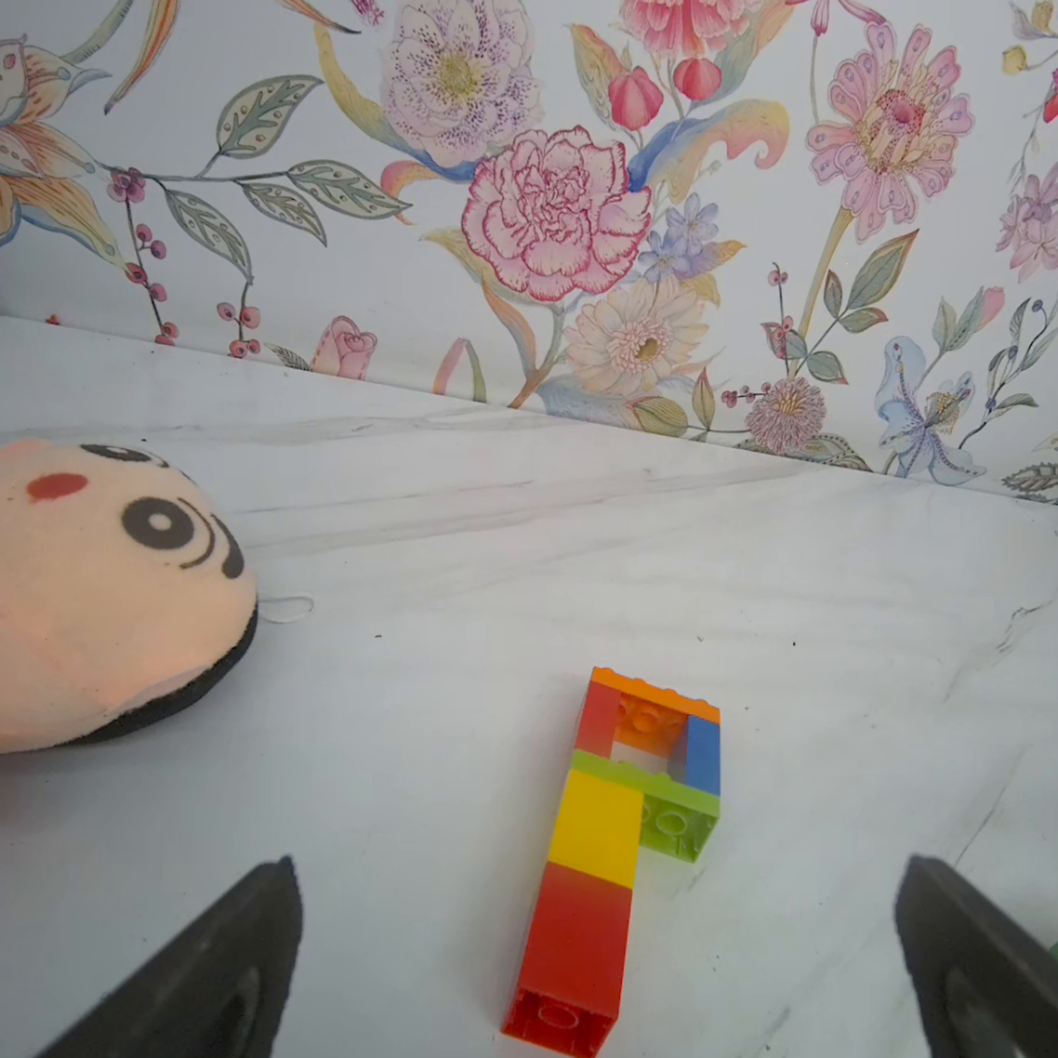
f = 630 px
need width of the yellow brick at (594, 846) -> 3.1 cm.
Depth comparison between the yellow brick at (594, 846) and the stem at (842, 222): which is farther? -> The stem.
